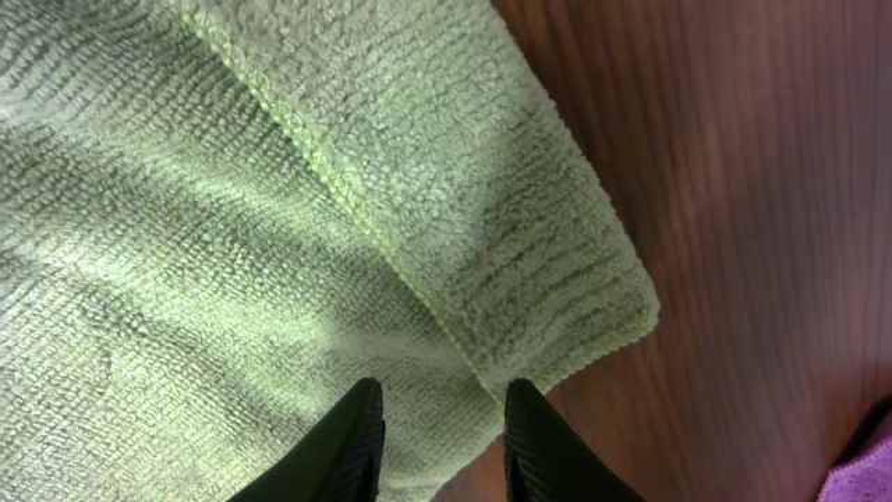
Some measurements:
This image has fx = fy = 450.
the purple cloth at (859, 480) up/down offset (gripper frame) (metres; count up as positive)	-0.14
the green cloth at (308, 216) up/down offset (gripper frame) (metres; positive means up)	0.04
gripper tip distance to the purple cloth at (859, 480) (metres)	0.27
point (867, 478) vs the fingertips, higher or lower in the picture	lower
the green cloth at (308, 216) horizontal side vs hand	left
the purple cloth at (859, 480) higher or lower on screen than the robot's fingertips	lower
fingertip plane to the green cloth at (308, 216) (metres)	0.02
